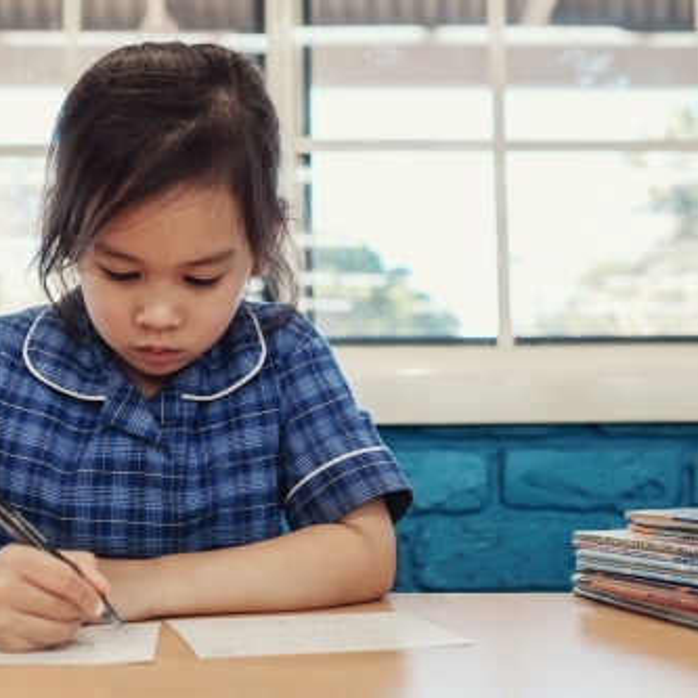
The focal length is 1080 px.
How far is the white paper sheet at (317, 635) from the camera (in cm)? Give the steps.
Opposite edges: (182, 639), (444, 629)
True span: about 17.1 cm
Span in pixels = sqrt((444 - 182)^2 + (639 - 629)^2) = 262 px
Depth = focal length * true span / span in pixels = 1080 * 17.1 / 262 = 70.5 cm
